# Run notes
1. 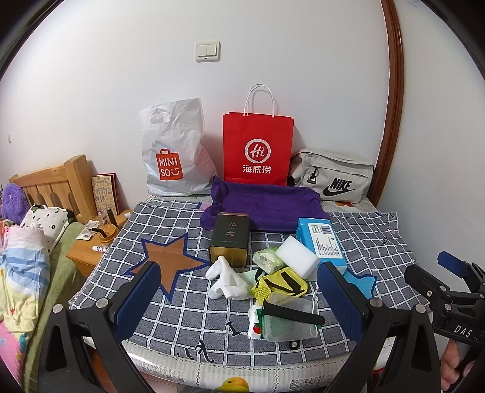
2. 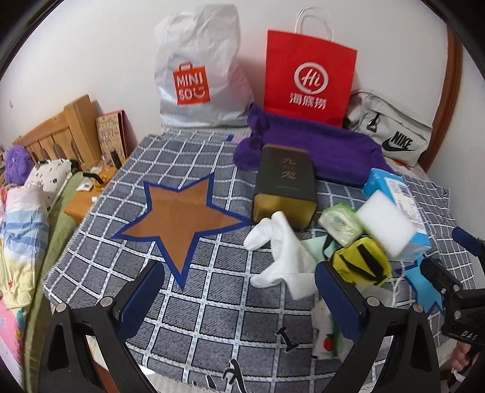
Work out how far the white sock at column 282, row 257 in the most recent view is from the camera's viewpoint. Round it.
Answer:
0.16 meters.
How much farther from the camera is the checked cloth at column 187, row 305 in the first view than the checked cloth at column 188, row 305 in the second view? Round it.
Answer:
0.13 meters.
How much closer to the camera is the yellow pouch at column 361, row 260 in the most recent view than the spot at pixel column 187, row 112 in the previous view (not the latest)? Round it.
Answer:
0.26 meters.
